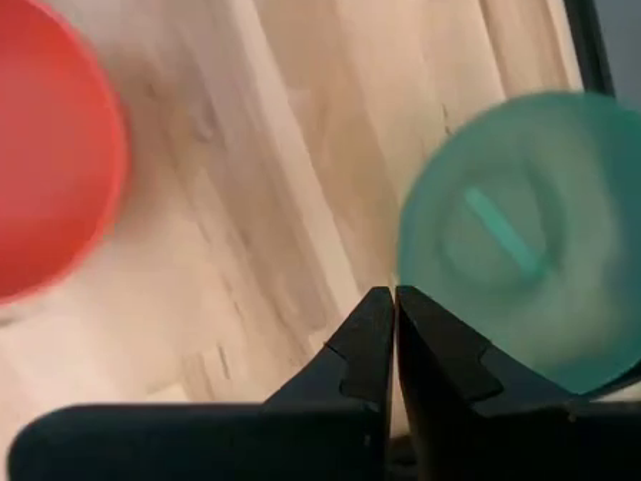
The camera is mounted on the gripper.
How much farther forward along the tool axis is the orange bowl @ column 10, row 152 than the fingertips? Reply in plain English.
The approach depth from the fingertips to the orange bowl @ column 10, row 152 is about 16.9 cm.
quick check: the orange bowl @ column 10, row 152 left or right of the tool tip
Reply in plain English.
Aligning the TCP with the orange bowl @ column 10, row 152 requires a shift to the left.
